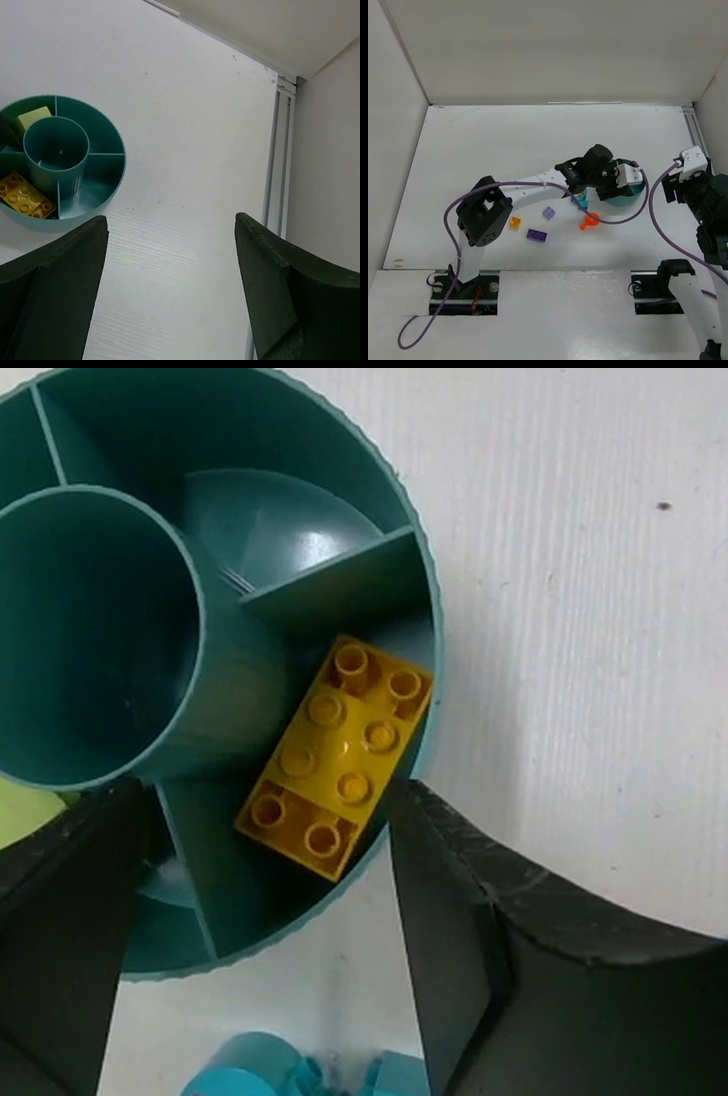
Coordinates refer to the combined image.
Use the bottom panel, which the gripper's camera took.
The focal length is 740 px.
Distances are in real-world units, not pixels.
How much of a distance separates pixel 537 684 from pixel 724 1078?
208 mm

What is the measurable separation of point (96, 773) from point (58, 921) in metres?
0.078

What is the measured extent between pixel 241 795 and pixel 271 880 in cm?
2.6

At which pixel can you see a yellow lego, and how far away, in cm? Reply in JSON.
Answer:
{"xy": [338, 757], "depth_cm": 20.3}

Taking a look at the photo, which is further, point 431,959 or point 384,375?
point 384,375

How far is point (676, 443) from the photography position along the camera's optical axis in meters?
0.243

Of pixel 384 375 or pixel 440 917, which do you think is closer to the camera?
pixel 440 917

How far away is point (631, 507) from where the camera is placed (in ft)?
0.802

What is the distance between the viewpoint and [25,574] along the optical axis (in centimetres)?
16.2

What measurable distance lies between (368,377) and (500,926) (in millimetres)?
231

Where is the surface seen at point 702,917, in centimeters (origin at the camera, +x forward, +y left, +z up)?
(23.7, -10.2, -5.6)

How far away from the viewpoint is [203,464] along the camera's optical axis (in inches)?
8.57

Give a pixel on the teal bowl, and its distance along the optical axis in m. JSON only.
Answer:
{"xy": [117, 426], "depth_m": 0.192}

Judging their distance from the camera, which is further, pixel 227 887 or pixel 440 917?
pixel 227 887

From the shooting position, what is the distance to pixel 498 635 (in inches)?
9.78

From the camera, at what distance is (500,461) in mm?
251

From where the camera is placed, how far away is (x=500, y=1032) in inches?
2.96

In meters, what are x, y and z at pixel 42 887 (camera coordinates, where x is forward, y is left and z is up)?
(0.090, 0.040, -0.019)

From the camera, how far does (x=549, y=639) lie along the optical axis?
0.246m
